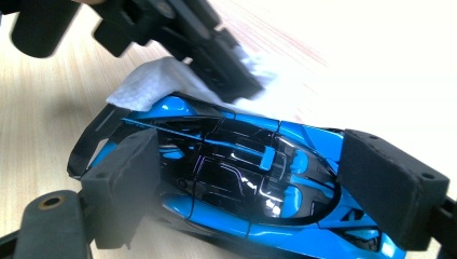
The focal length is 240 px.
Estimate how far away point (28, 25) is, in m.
0.139
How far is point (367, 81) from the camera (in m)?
0.174
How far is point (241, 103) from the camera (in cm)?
13.2
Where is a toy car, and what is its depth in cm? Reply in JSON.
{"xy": [249, 189], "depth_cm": 9.9}
